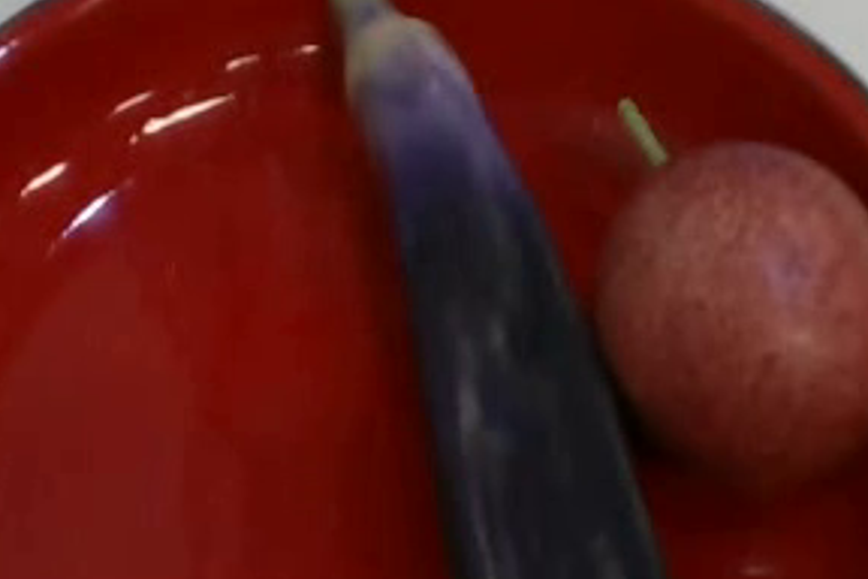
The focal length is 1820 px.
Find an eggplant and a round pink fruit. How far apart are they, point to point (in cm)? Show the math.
Eggplant: at (525, 490), depth ≈ 33.4 cm
Round pink fruit: at (751, 309), depth ≈ 32.3 cm
Gap across the image ≈ 5.1 cm
Depth gap = 33.4 - 32.3 = 1.1 cm
Total distance = sqrt(gap across the image^2 + depth gap^2) = sqrt(5.1^2 + 1.1^2) = 5.2 cm
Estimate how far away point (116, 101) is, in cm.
40.7
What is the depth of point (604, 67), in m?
0.395
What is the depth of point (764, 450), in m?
0.332
